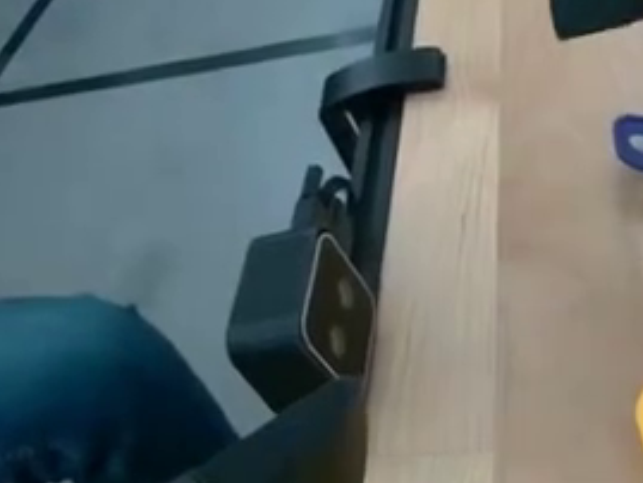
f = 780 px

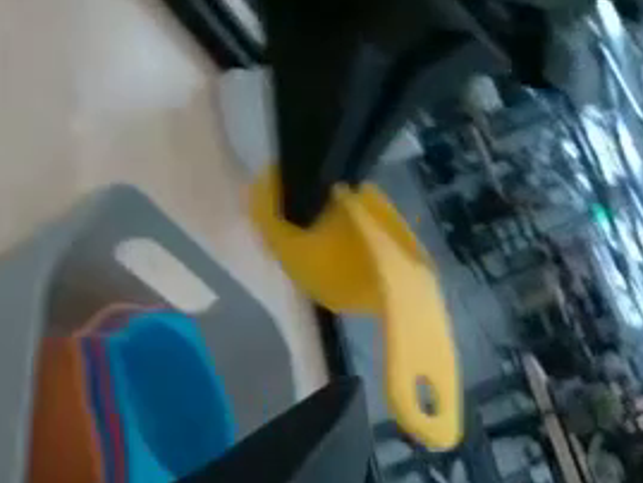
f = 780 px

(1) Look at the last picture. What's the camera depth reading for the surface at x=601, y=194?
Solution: About 13.5 ft
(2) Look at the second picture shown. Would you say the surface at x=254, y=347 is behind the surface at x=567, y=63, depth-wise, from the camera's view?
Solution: Yep
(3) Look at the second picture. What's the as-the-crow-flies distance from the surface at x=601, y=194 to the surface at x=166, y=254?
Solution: About 13.4 ft
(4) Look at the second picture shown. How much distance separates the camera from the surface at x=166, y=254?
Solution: About 1.2 ft
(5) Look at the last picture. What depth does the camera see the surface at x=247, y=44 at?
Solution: About 2.5 ft
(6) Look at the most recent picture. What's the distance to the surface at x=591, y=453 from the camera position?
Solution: About 8.5 ft
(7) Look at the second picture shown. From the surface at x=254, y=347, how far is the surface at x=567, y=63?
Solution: About 0.7 ft
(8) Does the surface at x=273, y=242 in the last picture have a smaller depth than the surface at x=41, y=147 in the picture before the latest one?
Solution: Yep
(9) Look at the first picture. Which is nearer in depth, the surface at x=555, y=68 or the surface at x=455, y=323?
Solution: The surface at x=455, y=323
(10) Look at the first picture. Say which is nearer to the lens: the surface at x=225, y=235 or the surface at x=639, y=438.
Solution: The surface at x=639, y=438
